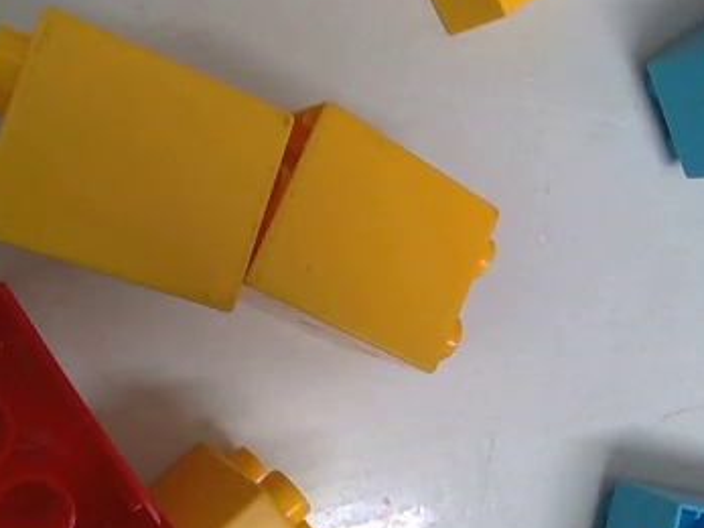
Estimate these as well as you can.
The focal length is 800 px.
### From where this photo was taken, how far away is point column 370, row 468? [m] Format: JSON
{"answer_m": 0.167}

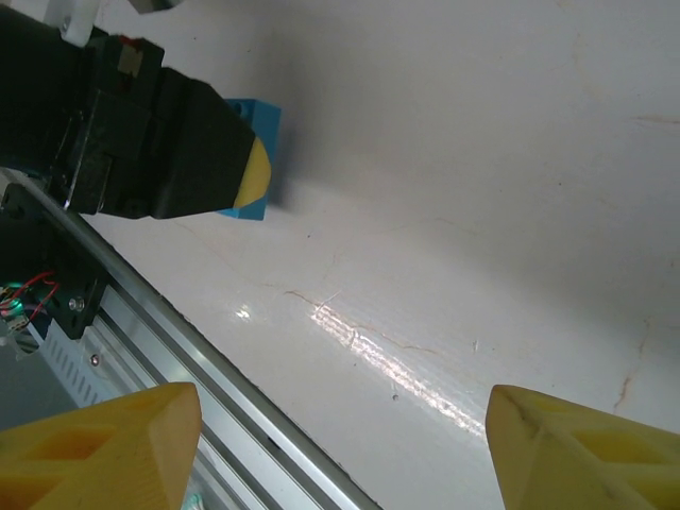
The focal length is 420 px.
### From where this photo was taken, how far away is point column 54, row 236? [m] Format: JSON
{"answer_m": 0.379}

